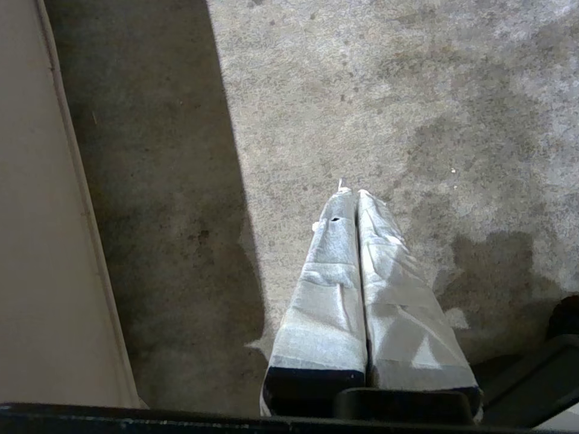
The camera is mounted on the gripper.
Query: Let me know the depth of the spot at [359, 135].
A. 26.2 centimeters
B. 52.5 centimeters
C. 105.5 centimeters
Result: B.
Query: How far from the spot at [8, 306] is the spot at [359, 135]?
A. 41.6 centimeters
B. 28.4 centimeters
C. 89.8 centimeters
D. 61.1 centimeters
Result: A.
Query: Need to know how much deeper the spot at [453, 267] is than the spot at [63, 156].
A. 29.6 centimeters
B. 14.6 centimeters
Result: B.
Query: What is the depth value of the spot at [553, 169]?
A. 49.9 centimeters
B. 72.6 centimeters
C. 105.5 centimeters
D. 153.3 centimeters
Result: A.
